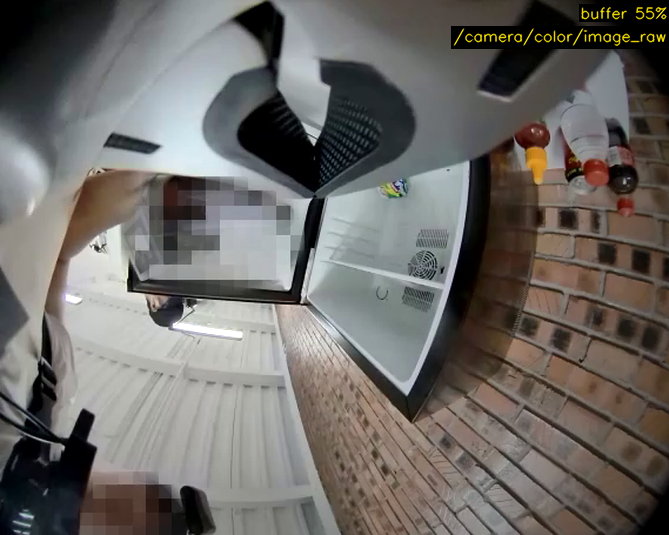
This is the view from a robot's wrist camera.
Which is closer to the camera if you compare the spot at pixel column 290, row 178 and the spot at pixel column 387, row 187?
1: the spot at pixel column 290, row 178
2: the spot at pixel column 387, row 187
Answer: 1
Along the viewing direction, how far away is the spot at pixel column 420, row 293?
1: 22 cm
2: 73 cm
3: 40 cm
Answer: 3
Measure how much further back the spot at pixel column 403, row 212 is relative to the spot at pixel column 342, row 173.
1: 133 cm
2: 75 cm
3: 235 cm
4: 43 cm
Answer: 4
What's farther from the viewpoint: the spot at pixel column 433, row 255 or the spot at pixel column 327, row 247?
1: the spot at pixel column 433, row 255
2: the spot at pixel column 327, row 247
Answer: 2
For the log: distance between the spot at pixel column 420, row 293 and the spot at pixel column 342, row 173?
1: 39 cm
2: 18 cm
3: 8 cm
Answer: 1
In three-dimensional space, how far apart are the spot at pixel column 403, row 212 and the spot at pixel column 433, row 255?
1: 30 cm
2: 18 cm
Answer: 2
